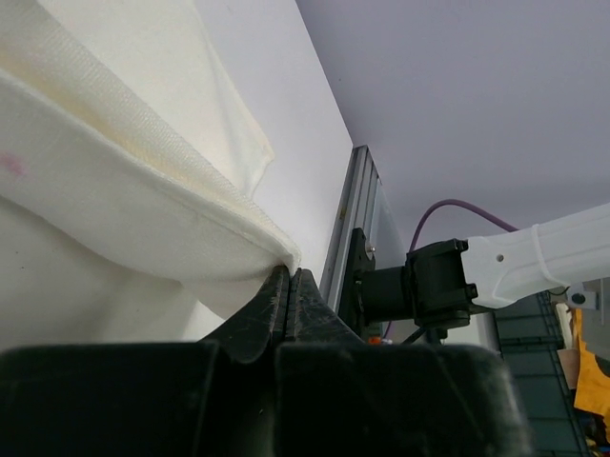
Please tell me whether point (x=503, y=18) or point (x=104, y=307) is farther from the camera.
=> point (x=503, y=18)
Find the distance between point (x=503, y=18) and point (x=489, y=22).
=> roughly 1.7 centimeters
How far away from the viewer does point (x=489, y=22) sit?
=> roughly 49.4 centimeters
